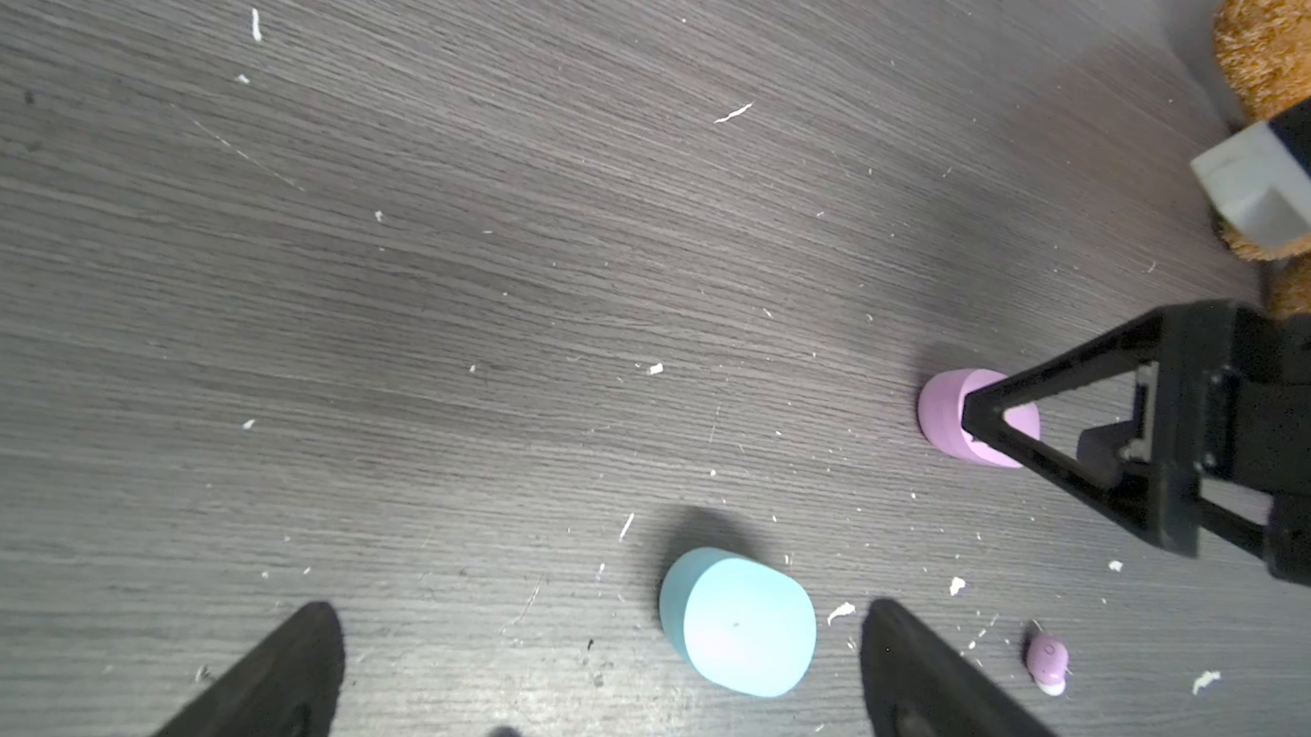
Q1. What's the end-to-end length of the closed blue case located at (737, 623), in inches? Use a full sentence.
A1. The true length of the closed blue case located at (737, 623), not its pixel size, is 2.4 in.

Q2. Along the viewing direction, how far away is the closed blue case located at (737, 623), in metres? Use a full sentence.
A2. In camera coordinates, the closed blue case located at (737, 623) has a depth of 0.187 m.

